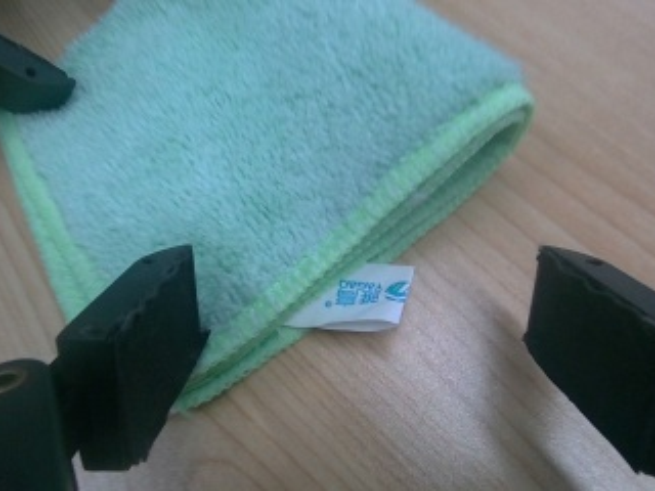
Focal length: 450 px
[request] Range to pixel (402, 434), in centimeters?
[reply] 10.2 cm
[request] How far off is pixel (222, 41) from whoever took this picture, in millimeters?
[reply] 133 mm
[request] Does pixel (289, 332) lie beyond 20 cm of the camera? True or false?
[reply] false
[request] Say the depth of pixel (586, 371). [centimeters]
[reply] 7.5 cm
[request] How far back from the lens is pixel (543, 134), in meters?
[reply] 0.139 m
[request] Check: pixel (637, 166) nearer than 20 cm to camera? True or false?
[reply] true
